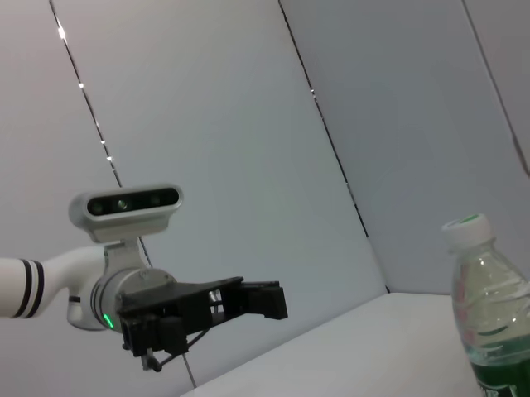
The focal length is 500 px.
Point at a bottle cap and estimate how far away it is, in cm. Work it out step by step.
Position in the image: (468, 231)
Edges: (463, 218), (472, 247)
Apparent size = sqrt((472 - 463)^2 + (247 - 218)^2) = 30 px
True size ≈ 2.0 cm
Distance = focal length * true size / apparent size = 500 * 2.0 / 30 = 33.3 cm
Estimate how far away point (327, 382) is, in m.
0.650
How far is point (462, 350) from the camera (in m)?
0.601
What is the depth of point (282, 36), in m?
0.962
